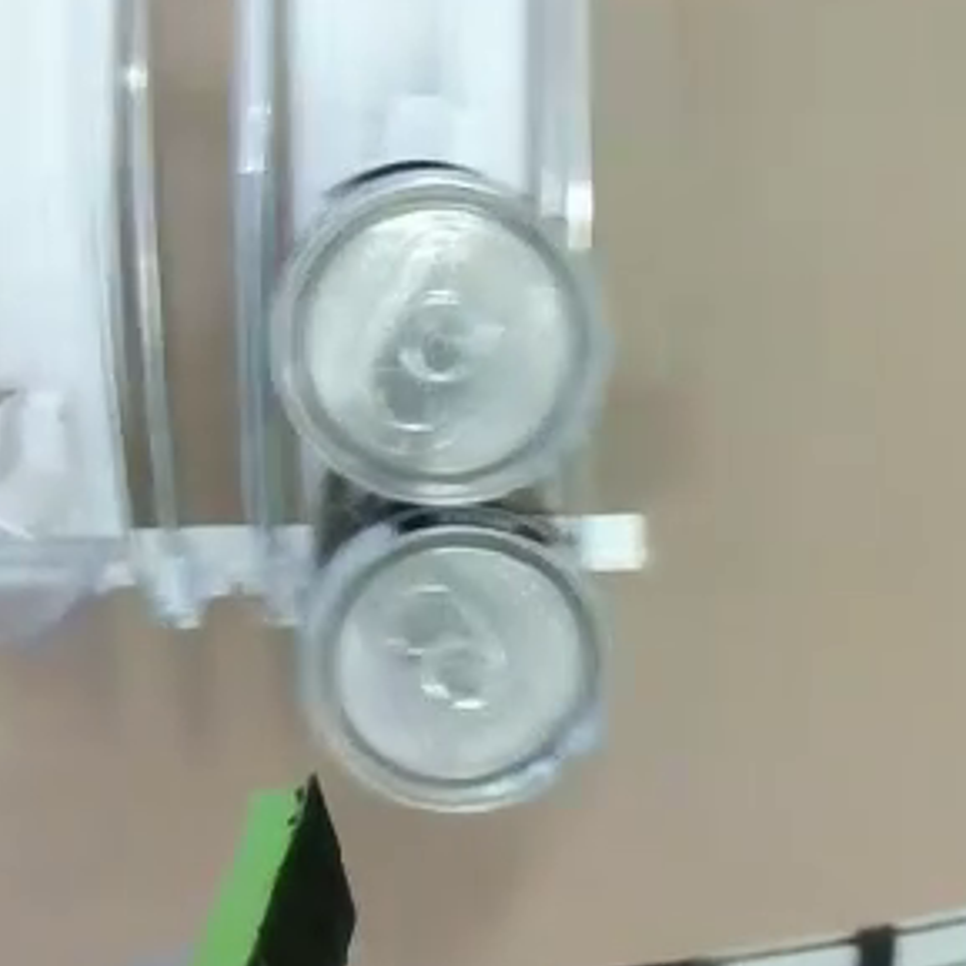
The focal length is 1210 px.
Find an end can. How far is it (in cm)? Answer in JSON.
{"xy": [449, 650], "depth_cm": 20.7}
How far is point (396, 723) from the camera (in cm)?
20.8
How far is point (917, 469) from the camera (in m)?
0.38
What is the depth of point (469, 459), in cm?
20.1
